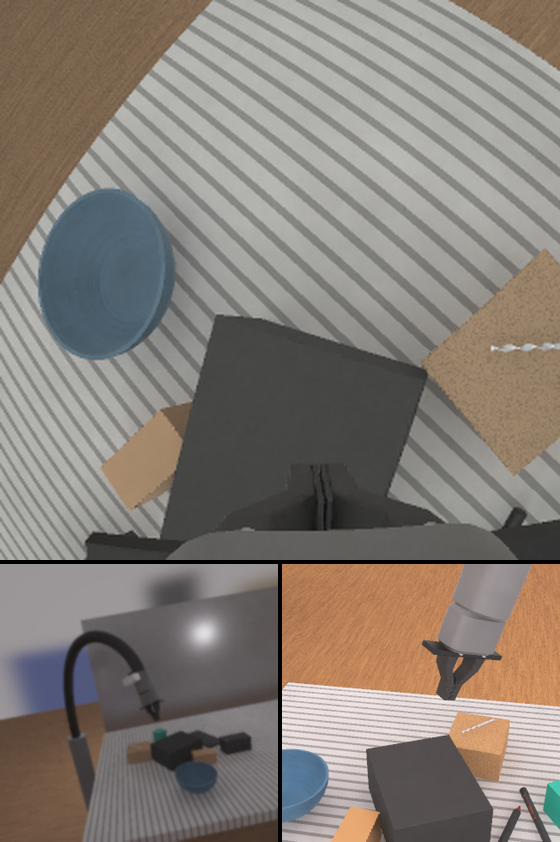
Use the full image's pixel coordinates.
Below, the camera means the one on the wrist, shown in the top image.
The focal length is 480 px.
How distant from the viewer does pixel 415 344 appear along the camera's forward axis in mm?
270

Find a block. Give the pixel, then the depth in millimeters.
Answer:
(149, 457), 277 millimeters

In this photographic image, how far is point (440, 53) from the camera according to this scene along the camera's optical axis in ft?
0.925

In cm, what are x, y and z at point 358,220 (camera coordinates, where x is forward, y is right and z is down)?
(28.9, 4.8, -3.6)

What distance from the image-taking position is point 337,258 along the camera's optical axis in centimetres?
29.1

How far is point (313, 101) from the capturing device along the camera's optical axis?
0.308m

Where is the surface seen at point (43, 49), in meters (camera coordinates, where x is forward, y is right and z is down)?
(1.424, -0.834, -0.806)

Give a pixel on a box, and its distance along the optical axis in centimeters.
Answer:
(284, 419), 22.5 centimeters

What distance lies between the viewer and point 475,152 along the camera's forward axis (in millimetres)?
269

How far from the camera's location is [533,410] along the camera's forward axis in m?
0.203

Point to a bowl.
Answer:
[106,275]

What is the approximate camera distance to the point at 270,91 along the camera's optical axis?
1.051 feet

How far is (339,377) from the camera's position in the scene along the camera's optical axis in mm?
219
